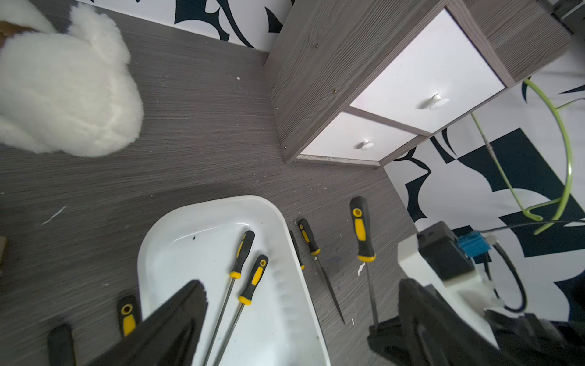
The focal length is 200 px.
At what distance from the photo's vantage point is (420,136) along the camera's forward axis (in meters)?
0.508

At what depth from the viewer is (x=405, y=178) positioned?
68.2 cm

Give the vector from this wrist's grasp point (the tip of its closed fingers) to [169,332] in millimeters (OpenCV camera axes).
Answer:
(-42, -3, -29)

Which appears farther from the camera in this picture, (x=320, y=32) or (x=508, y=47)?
(x=508, y=47)

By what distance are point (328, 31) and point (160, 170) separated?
32.3 cm

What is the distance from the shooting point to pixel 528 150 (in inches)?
18.65

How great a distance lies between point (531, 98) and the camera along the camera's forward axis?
46.3 centimetres

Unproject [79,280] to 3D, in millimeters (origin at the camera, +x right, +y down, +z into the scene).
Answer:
(-217, 96, 202)

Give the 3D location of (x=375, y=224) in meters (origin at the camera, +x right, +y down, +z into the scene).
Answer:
(0.191, 0.111, 0.504)

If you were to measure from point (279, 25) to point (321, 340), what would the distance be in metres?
0.606

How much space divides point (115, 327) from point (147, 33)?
436 mm

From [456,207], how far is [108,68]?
773mm

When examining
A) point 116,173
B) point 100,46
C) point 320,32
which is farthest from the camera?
point 320,32

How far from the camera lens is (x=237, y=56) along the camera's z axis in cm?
48.6

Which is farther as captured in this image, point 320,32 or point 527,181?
point 527,181

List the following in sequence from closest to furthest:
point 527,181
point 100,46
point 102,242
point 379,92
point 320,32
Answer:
point 100,46 < point 102,242 < point 379,92 < point 320,32 < point 527,181

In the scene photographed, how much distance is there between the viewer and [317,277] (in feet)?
1.154

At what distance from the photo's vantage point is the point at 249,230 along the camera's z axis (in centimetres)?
30.1

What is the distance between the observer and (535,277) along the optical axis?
0.479 m

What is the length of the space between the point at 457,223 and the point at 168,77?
0.781m

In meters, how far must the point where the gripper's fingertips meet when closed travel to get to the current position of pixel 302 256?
0.270

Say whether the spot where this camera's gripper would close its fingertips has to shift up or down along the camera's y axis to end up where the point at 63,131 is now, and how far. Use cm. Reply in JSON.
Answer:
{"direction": "up", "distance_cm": 8.9}

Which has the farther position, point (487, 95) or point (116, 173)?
point (487, 95)

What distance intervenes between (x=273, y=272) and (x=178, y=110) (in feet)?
0.956

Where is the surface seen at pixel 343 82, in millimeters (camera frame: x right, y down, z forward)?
(66, -127, 298)

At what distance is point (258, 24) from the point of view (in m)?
0.486

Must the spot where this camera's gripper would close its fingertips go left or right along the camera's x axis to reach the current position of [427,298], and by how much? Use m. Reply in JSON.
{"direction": "right", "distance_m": 0.052}
